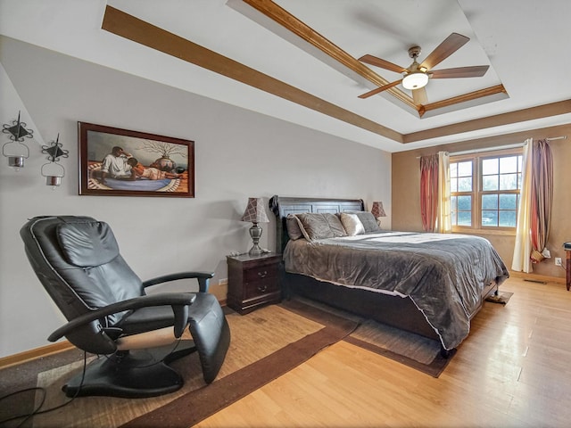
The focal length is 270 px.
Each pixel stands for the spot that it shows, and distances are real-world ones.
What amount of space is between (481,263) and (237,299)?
8.33 feet

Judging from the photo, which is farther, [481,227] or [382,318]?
[481,227]

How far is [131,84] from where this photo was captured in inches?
98.3

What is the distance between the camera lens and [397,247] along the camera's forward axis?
2.67m

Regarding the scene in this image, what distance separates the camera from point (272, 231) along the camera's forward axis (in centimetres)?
365

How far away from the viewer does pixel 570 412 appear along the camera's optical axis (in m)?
1.48

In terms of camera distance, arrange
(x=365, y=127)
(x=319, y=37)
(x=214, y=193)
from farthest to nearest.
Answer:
(x=365, y=127) > (x=214, y=193) > (x=319, y=37)

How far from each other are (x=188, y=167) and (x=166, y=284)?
1.22 metres

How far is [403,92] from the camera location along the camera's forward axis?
11.8 feet

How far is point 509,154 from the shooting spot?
447 centimetres

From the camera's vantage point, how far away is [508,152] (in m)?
4.46

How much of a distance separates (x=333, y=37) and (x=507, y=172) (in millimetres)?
3998

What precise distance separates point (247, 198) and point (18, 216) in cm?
204

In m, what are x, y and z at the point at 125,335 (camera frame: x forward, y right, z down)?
(1.65, -0.98, 0.74)

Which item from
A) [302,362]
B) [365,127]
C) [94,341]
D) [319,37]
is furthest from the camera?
[365,127]

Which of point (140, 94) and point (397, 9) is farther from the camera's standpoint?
point (140, 94)

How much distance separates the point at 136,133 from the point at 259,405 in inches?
95.2

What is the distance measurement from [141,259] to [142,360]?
0.91m

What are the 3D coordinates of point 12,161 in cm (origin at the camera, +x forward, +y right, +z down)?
(189, -191, -37)

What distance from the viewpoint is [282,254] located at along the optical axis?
340 centimetres

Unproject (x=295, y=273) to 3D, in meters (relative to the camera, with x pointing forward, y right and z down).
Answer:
(3.29, 0.12, 0.72)

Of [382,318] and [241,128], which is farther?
[241,128]

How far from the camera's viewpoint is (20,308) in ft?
6.62
